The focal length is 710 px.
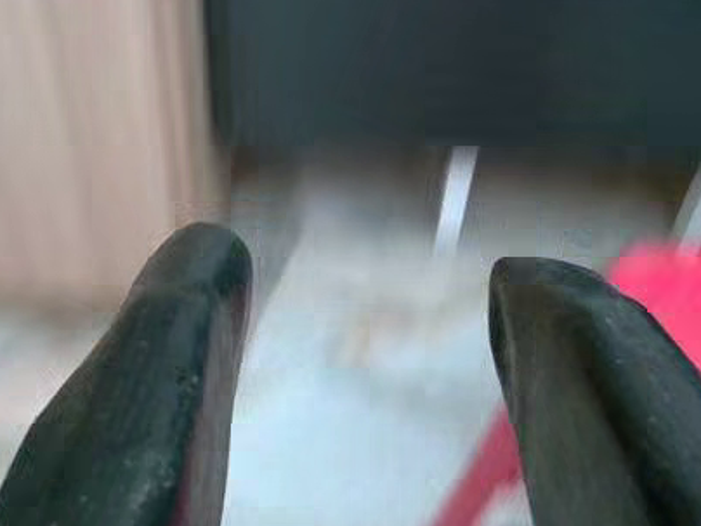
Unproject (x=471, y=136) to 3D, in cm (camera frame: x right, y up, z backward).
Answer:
(16.0, 16.8, -94.2)

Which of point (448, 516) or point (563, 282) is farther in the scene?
point (448, 516)

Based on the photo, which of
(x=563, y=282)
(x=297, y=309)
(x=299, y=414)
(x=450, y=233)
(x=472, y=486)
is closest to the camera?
(x=563, y=282)

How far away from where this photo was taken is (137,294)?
0.078 m

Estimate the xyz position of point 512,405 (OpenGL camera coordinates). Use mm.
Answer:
(22, -19, -100)

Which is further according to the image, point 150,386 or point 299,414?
point 299,414

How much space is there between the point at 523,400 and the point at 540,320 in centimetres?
1.3

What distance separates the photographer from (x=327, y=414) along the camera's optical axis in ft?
2.947

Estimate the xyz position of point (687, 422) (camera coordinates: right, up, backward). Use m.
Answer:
(0.029, -0.014, -0.064)

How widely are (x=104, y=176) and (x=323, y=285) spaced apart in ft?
1.357

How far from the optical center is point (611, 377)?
0.228 feet

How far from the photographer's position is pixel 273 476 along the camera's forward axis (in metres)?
0.825

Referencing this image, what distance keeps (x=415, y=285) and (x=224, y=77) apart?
43.7 centimetres

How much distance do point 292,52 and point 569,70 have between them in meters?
0.347

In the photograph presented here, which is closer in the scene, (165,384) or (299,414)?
(165,384)

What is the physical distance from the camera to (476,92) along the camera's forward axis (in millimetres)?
901

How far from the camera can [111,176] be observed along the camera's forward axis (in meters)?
0.758

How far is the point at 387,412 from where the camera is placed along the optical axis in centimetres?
91.0

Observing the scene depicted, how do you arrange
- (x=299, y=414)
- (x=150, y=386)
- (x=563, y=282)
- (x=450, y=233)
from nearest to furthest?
(x=150, y=386) < (x=563, y=282) < (x=299, y=414) < (x=450, y=233)

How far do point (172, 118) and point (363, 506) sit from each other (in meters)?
0.473

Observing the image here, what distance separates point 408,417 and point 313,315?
0.693ft

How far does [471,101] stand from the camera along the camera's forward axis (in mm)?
908

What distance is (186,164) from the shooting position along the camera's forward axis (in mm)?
802
